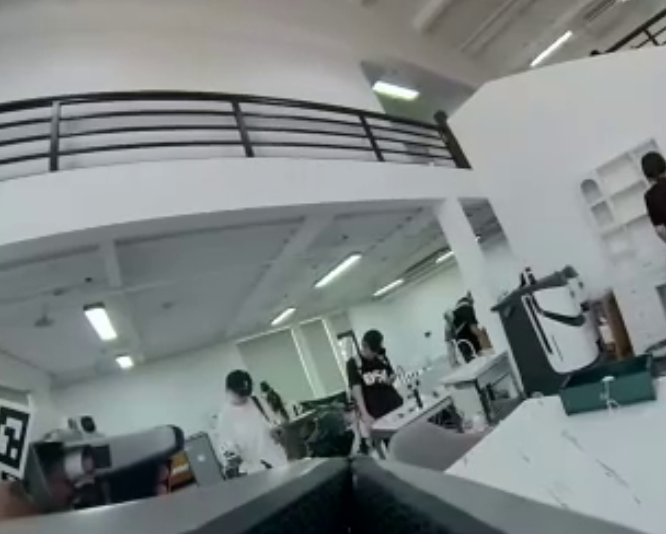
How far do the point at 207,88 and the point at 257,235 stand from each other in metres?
1.526

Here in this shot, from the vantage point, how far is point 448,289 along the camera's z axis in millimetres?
6729

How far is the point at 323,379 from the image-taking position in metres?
6.750

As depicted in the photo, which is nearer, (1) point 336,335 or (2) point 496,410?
(2) point 496,410

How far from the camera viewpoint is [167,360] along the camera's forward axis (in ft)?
19.304

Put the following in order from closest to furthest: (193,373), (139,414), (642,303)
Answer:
(642,303), (139,414), (193,373)

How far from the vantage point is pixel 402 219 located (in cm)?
447.7

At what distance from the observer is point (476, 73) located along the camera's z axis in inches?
231.23

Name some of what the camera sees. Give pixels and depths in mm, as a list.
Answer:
- table [647,445]: 405 mm

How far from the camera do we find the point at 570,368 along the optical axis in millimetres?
2250

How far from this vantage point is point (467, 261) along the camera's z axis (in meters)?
3.422

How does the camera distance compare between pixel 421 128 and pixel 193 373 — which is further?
pixel 193 373

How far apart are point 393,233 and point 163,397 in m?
5.054

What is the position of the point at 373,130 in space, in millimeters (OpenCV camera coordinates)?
(461, -1621, 3762)

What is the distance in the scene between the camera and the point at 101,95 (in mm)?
2265

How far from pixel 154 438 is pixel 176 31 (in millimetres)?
4130

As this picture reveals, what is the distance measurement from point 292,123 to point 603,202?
326.6 cm

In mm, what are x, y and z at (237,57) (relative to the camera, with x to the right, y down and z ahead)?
(-1049, -2282, 3279)
